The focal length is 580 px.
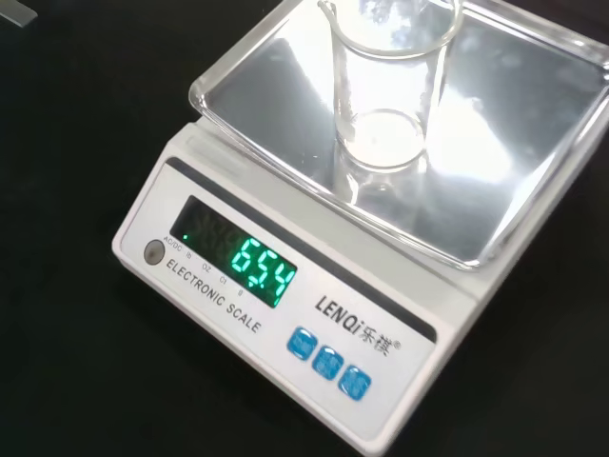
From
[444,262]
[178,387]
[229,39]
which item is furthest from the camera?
[229,39]

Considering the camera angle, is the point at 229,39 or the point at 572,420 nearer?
the point at 572,420

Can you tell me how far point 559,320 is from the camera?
1.058 ft

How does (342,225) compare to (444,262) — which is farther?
(342,225)

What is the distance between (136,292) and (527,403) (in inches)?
8.88

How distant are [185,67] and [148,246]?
6.63 inches

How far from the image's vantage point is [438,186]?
286 mm

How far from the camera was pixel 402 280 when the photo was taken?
0.280m

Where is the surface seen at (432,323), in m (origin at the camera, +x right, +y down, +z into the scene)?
(0.058, 0.044, 0.272)

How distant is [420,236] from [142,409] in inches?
6.84

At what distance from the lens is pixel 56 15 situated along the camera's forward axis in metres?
0.473

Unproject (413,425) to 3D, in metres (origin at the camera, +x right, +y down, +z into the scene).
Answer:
(0.054, 0.101, 0.300)

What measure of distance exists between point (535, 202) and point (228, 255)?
15.6 cm

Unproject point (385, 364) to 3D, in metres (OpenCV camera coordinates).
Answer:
(0.037, 0.064, 0.277)

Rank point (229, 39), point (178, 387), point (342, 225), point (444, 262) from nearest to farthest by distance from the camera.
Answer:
point (444, 262) < point (342, 225) < point (178, 387) < point (229, 39)

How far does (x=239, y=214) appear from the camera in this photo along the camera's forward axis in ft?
1.022

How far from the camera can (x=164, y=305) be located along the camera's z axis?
34.2 cm

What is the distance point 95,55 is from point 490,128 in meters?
0.305

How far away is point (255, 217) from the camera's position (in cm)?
30.8

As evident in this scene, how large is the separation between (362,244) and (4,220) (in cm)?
24.0

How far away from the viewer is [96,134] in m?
0.409

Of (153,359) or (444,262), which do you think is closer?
(444,262)

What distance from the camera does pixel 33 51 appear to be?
454 millimetres
